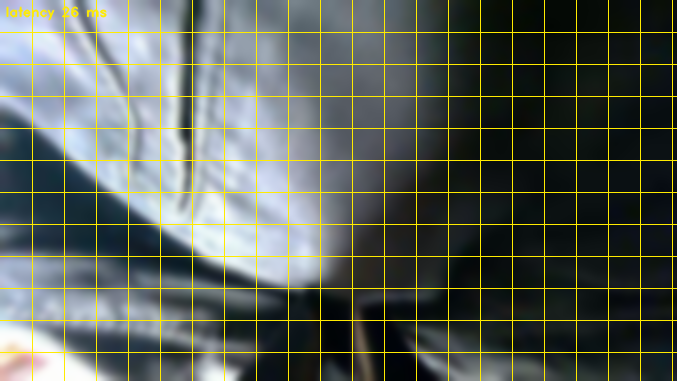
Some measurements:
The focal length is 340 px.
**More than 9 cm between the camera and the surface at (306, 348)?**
No.

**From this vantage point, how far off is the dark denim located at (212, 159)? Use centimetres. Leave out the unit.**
9.4

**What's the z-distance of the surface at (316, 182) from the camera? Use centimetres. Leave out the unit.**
8.6

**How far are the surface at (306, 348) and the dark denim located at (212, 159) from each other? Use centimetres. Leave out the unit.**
5.5

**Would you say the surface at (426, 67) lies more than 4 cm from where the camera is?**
Yes.

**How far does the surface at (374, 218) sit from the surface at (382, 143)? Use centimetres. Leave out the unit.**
2.2

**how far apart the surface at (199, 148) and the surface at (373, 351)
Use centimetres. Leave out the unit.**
6.7

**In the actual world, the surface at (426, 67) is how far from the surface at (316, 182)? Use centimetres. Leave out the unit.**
4.0

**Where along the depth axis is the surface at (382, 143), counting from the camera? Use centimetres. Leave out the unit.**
7.2

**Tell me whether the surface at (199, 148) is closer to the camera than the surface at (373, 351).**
No.

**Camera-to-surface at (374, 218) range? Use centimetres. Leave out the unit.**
8.6

